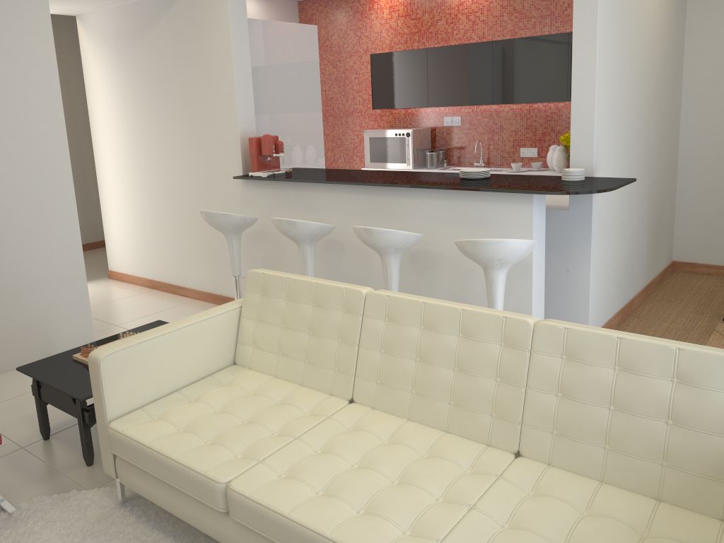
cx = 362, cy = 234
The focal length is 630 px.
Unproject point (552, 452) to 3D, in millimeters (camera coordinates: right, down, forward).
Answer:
(675, 774, 2219)

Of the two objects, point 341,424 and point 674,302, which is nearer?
point 341,424

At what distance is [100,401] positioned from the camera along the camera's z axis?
2710 mm

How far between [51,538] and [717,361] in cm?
266

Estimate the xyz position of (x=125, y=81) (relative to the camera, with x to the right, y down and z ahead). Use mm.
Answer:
(-2281, -1475, 6038)

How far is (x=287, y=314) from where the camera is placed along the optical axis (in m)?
3.05

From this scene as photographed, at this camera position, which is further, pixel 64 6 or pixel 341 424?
pixel 64 6

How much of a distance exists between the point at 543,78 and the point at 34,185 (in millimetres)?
4723

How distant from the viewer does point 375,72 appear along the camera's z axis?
7569 millimetres

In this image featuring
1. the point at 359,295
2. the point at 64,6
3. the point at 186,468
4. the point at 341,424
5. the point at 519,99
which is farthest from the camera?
the point at 519,99

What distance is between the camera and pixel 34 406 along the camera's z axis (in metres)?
3.88

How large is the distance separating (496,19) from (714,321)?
12.7 ft

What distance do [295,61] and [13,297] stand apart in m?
3.12

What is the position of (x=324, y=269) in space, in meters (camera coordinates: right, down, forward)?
(-0.29, 0.27, 4.87)

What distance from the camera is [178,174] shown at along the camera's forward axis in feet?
19.0

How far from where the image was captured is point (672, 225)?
6.06m

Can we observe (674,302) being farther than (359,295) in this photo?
Yes

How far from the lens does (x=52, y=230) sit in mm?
4591

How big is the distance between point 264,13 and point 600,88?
209 inches

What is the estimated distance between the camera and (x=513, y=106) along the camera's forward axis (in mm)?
6936

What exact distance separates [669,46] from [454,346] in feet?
13.7

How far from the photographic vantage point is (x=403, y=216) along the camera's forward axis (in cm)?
431

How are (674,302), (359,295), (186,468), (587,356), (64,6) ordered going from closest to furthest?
(587,356) < (186,468) < (359,295) < (674,302) < (64,6)
